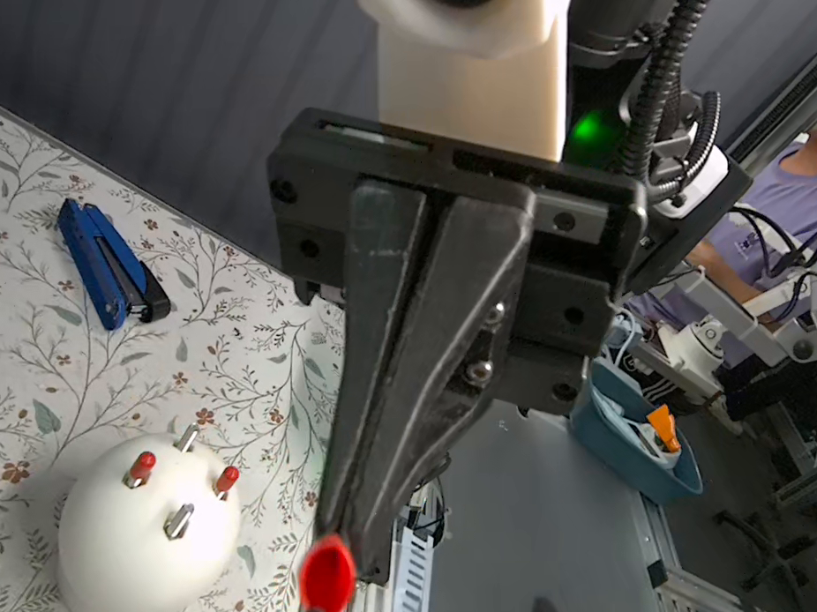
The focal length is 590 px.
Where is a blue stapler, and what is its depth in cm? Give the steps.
Pixel: (126, 290)
Edge pixels: (82, 205), (140, 320)
Span in pixels = sqrt((140 - 82)^2 + (320 - 205)^2) = 129 px
Actual span: about 13.6 cm
Distance = focal length * actual span / span in pixels = 590 * 13.6 / 129 = 62.2 cm
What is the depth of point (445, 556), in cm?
64.4
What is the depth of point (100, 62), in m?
0.718
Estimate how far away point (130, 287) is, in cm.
60.9
